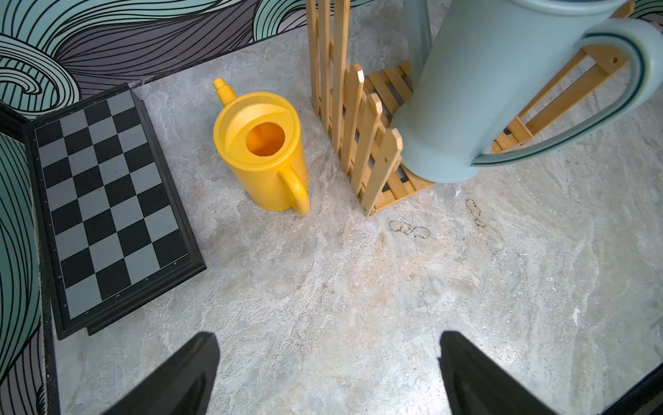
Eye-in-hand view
Tell me the horizontal and vertical moves to align the end effector with the yellow container at (256, 134).
A: 0.079m to the right; 0.042m down
B: 0.079m to the right; 0.042m up
C: 0.079m to the left; 0.042m up
D: 0.079m to the left; 0.042m down
C
How distant is the chessboard at (123, 248) from the gripper fingertips?
A: 0.103m
B: 0.581m
C: 0.183m
D: 0.326m
D
